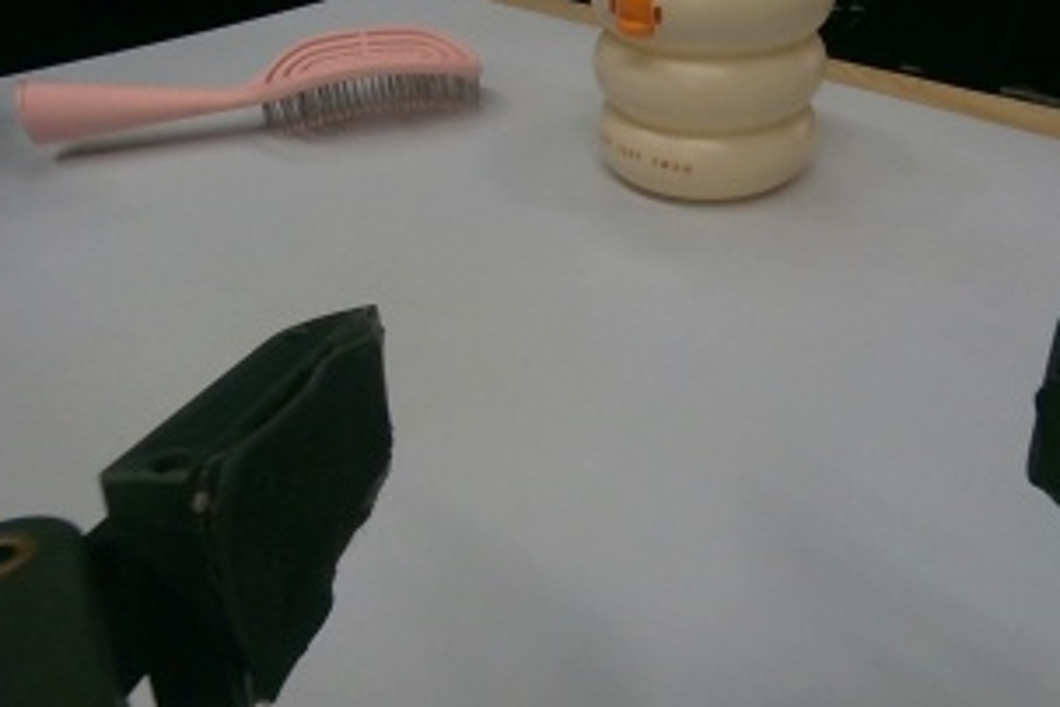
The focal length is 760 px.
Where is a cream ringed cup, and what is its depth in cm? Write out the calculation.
Position in the image: (708, 57)
Opposite edges: (596, 64), (823, 64)
Apparent size = 823 - 596 = 227 px
Real size ~ 9.5 cm
Depth = focal length * real size / apparent size = 760 * 9.5 / 227 = 31.8 cm
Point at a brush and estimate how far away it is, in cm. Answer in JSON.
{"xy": [250, 96], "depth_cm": 39.1}
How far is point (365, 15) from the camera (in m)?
0.591
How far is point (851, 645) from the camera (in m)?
0.171
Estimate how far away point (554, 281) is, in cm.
29.0
